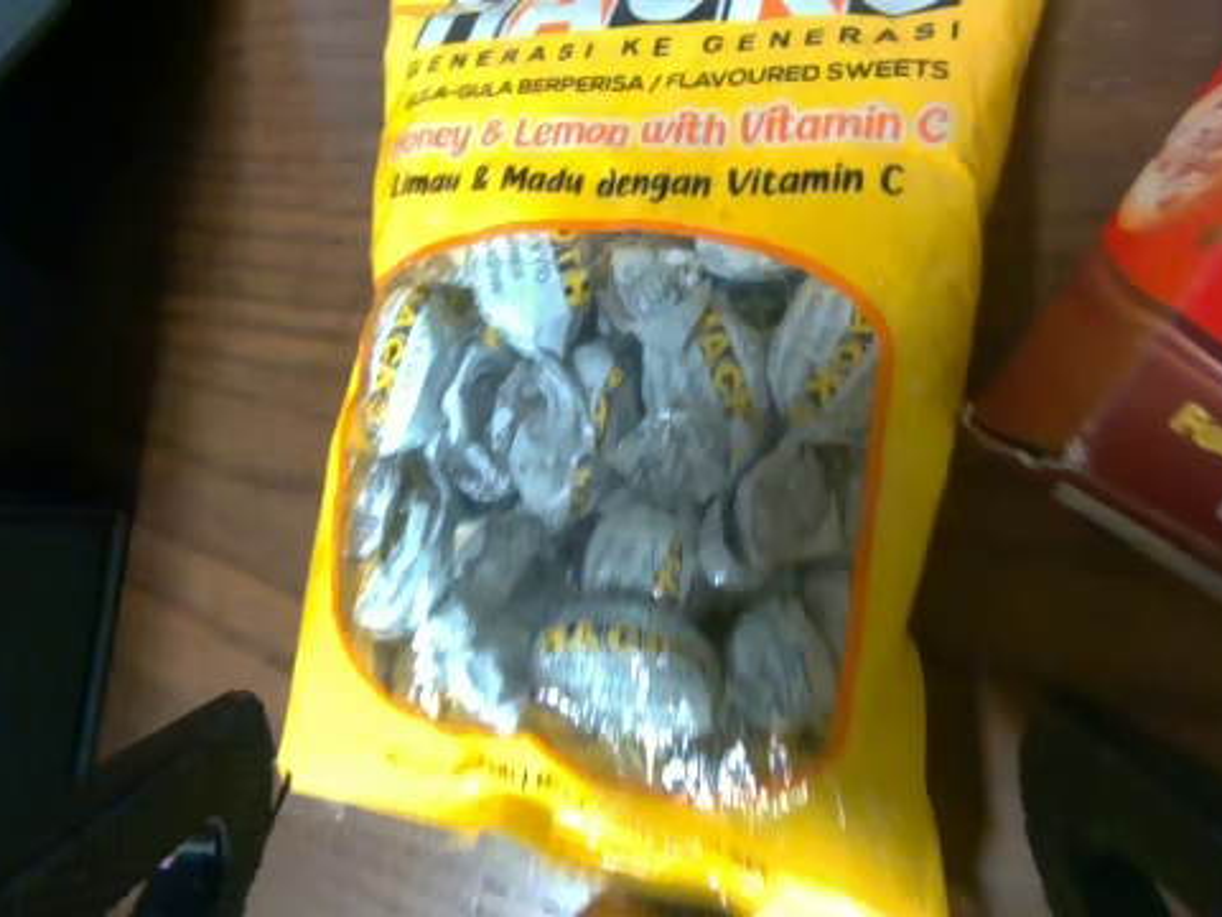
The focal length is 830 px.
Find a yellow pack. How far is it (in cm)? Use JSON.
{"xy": [688, 174], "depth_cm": 11.1}
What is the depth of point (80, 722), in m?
0.181
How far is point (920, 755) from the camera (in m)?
0.102
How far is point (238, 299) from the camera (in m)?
0.179
